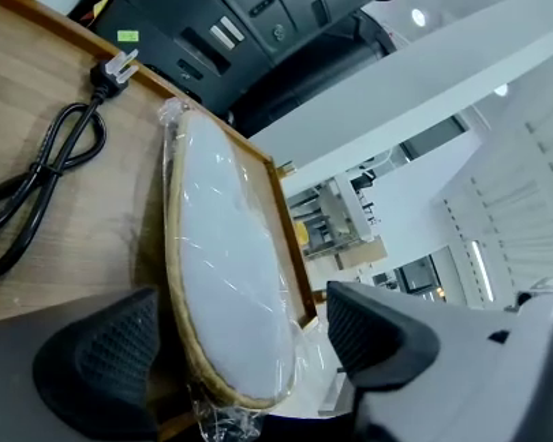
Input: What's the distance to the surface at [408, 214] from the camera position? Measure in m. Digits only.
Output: 3.914
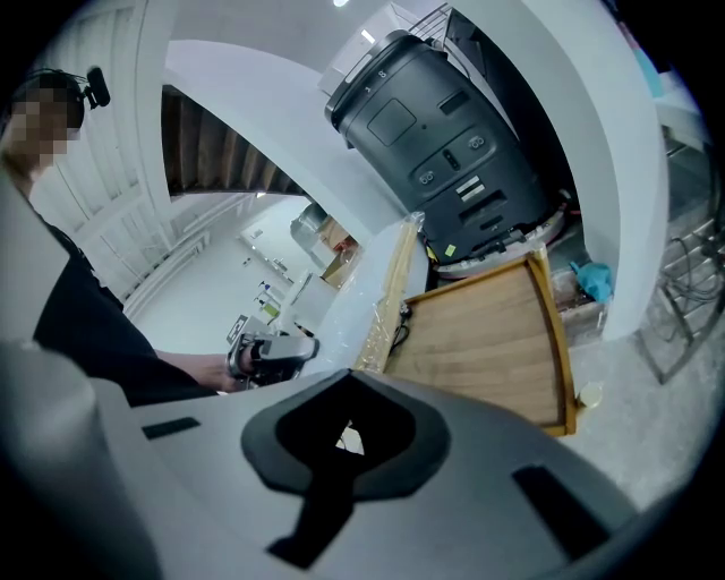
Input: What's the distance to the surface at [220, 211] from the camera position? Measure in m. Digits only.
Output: 2.102
